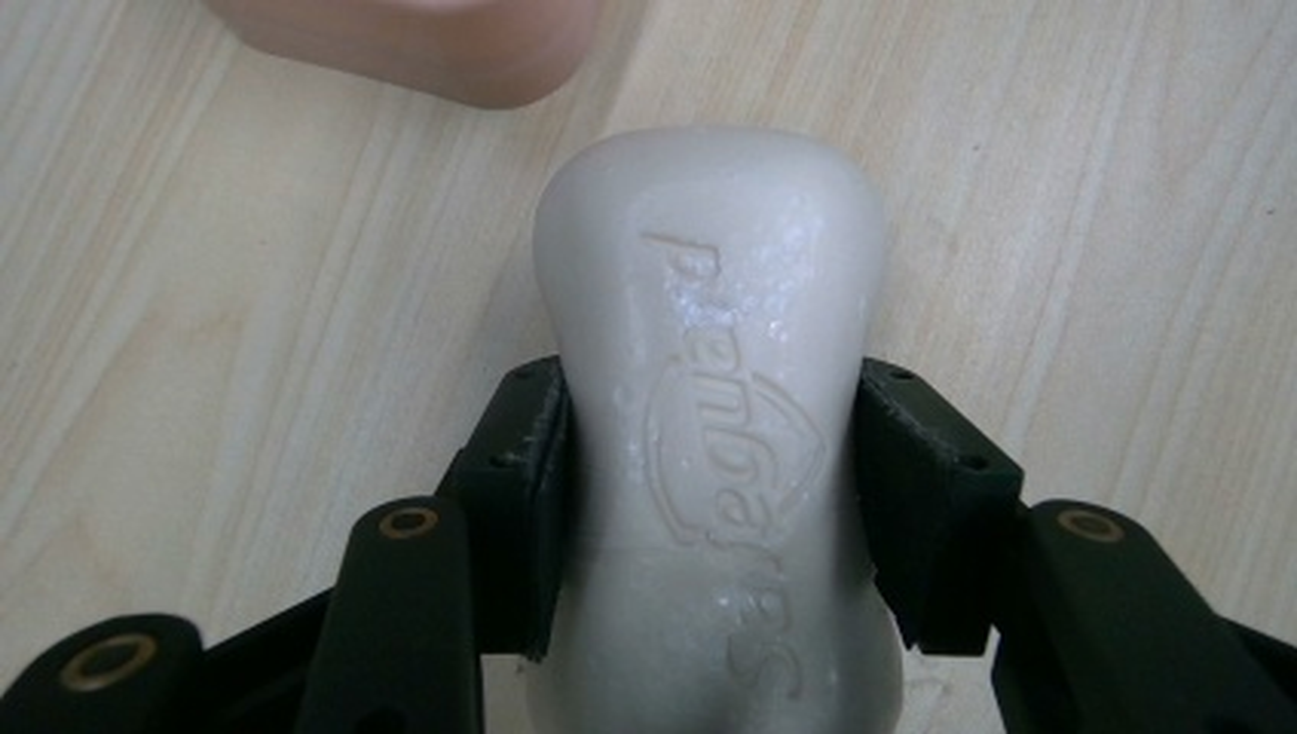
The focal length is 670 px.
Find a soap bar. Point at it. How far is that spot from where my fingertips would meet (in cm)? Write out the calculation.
Where the fingertips would meet: pixel (705, 411), depth: about 11.4 cm
Soap bar: pixel (484, 53), depth: about 12.1 cm
Ahead = object depth - fingertip depth = 12.1 - 11.4 = 0.7 cm
Right of the fingertips: about -4.0 cm
Down from the fingertips: about -6.5 cm
Straight-line distance = sqrt(ahead^2 + right^2 + down^2) = sqrt(0.7^2 + (-4.0)^2 + (-6.5)^2) = 7.7 cm
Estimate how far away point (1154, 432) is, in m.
0.13
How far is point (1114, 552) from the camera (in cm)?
6.1
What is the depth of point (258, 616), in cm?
13.4
